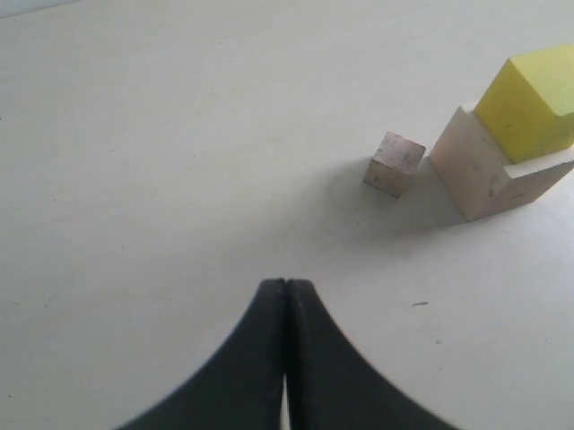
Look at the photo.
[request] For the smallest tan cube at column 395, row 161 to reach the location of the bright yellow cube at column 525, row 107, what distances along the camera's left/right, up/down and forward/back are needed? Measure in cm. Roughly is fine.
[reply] 8 right / 3 up / 7 back
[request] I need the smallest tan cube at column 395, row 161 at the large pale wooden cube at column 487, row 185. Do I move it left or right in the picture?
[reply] right
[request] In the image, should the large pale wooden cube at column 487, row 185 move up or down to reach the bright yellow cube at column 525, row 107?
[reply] up
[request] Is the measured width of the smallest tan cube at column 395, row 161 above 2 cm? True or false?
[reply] true
